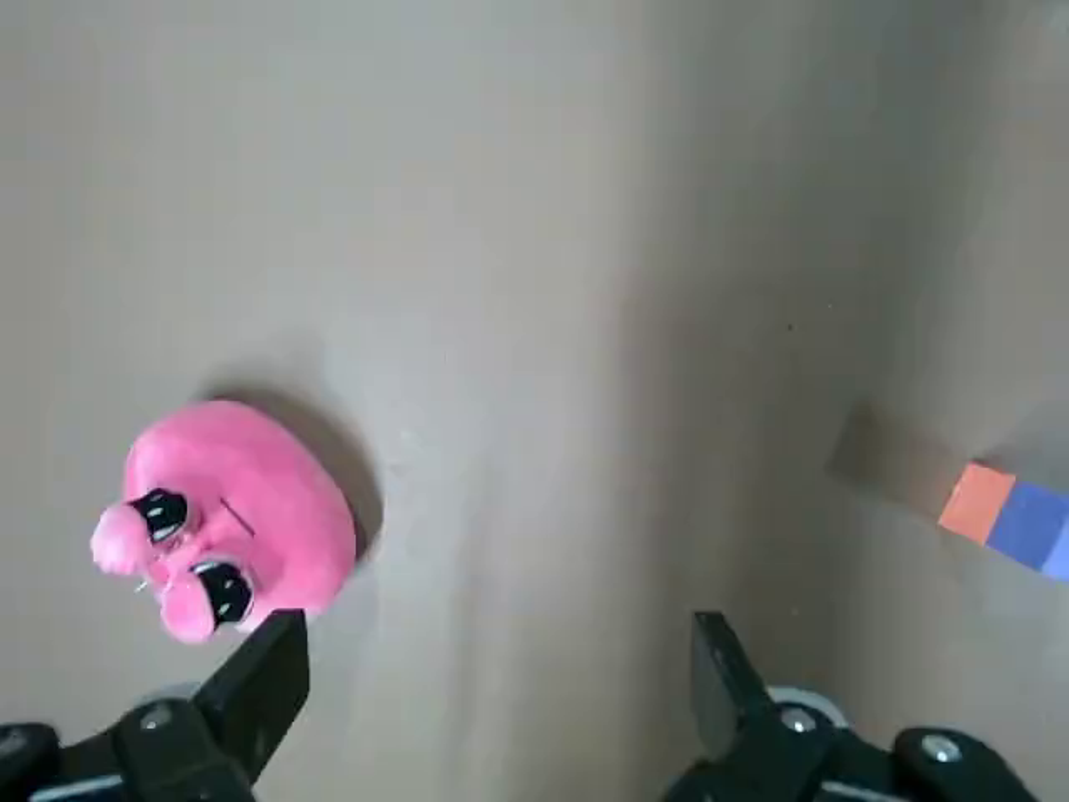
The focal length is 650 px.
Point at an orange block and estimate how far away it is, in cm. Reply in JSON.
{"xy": [981, 492], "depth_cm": 55.4}
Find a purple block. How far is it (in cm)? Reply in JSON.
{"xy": [1033, 517], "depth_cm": 49.4}
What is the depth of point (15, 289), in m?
0.557
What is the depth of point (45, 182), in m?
0.544
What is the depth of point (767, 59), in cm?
53.2
